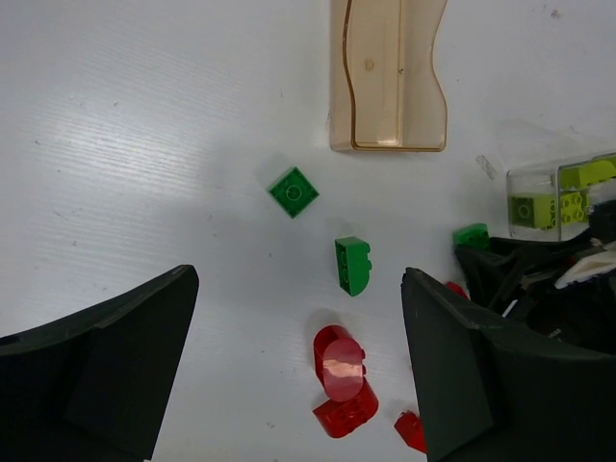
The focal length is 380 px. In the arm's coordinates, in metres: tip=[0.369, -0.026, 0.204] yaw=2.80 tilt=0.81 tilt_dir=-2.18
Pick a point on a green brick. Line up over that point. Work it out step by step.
Green brick: at (292, 190)
Going straight down, the gripper lands at: (244, 231)
Error right in the image ≈ 0.038 m
Error up in the image ≈ 0.036 m
Image right, in the arm's axes = (cos(yaw), sin(yaw)) = (cos(2.80), sin(2.80)) = (-0.942, 0.335)
Image up, in the arm's axes = (-sin(yaw), cos(yaw)) = (-0.335, -0.942)
Move = error right * image right + error up * image up = 0.038 * (-0.942, 0.335) + 0.036 * (-0.335, -0.942) = (-0.048, -0.021) m
New position = tip + move = (0.369, -0.026) + (-0.048, -0.021) = (0.321, -0.047) m
Length of the move = sqrt((-0.048)^2 + (-0.021)^2) = 0.052 m
Lined up already (within 0.02 m)? 0.052 >= 0.02, so no
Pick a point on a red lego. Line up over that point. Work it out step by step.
Red lego: at (409, 427)
Going straight down, the gripper lands at: (244, 231)
Error right in the image ≈ 0.163 m
Error up in the image ≈ -0.205 m
Image right, in the arm's axes = (cos(yaw), sin(yaw)) = (cos(2.80), sin(2.80)) = (-0.942, 0.335)
Image up, in the arm's axes = (-sin(yaw), cos(yaw)) = (-0.335, -0.942)
Move = error right * image right + error up * image up = 0.163 * (-0.942, 0.335) + (-0.205) * (-0.335, -0.942) = (-0.085, 0.248) m
New position = tip + move = (0.369, -0.026) + (-0.085, 0.248) = (0.284, 0.222) m
Length of the move = sqrt((-0.085)^2 + 0.248^2) = 0.262 m
Lined up already (within 0.02 m)? 0.262 >= 0.02, so no
